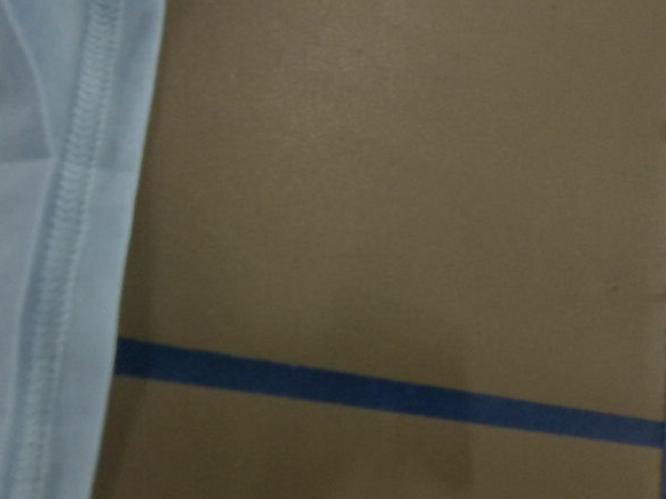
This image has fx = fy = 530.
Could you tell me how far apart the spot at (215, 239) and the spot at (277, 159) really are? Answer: Going straight from the spot at (215, 239) to the spot at (277, 159) covers 1.3 inches.
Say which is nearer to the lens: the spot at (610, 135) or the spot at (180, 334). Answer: Between the spot at (610, 135) and the spot at (180, 334), the one that comes first in depth is the spot at (180, 334).
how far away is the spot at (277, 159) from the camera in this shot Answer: The spot at (277, 159) appears at a camera distance of 6.7 inches.
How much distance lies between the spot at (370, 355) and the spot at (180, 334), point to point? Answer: The straight-line distance between the spot at (370, 355) and the spot at (180, 334) is 2.3 inches.
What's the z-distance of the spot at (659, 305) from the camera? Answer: The depth of the spot at (659, 305) is 8.3 inches.
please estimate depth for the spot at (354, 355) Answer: The spot at (354, 355) appears at a camera distance of 6.6 inches.
